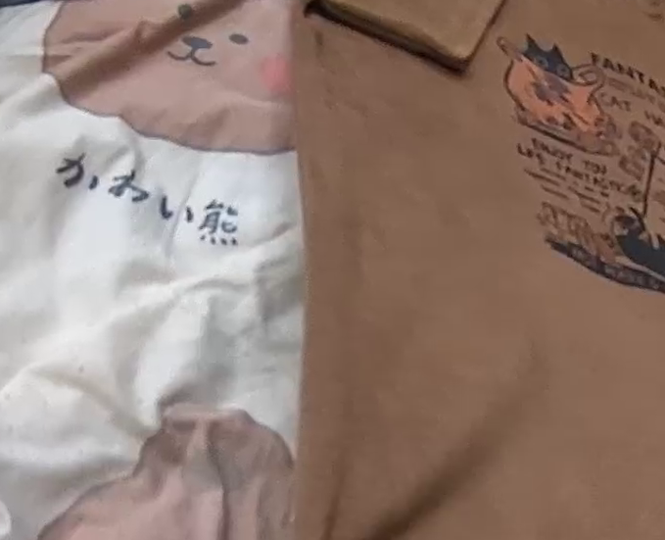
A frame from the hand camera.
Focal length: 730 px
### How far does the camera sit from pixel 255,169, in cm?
Approximately 38.9 cm.

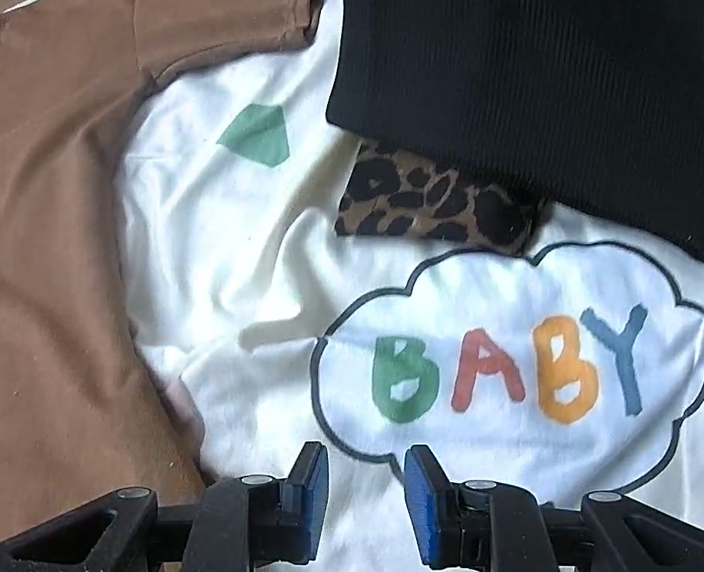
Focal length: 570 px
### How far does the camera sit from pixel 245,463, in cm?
Approximately 24.9 cm.

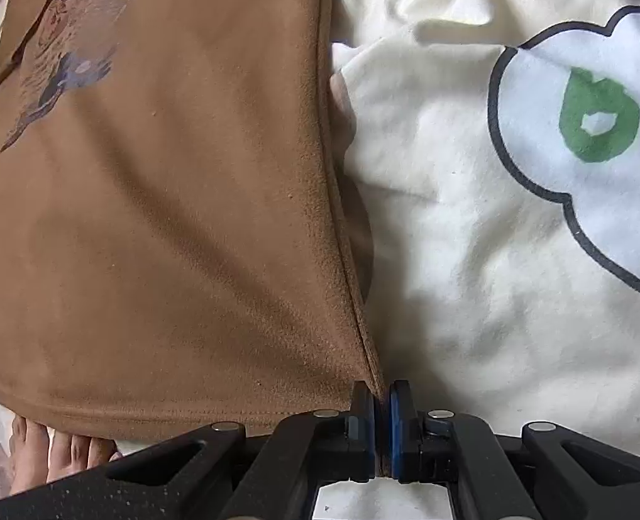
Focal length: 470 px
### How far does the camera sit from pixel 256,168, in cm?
Approximately 21.0 cm.

